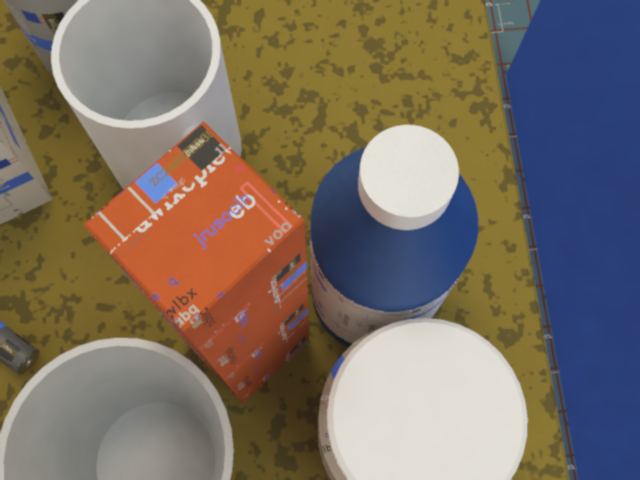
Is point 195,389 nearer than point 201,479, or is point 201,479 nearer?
point 195,389

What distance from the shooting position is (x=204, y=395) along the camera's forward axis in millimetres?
324

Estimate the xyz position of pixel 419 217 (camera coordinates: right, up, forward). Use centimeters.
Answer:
(3.0, 0.7, 25.2)

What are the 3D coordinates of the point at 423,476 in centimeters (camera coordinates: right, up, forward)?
(3.6, -8.2, 28.9)

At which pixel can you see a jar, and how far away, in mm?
[422,407], 295 mm

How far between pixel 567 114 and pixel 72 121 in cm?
74.1

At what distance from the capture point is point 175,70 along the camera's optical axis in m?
0.414

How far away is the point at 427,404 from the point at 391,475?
28 millimetres

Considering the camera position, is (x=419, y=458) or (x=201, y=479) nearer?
(x=419, y=458)

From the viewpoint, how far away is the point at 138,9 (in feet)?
1.186

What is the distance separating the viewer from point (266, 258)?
22.4 centimetres

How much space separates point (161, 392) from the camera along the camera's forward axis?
37.4 centimetres

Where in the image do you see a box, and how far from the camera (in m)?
(214, 258), 0.220 m

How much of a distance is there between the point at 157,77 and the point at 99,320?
0.124 m

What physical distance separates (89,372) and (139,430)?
66 mm

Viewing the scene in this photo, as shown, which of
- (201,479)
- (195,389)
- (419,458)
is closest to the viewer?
(419,458)

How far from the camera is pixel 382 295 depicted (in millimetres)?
292

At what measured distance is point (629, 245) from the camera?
34.53 inches

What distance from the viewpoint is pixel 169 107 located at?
434mm
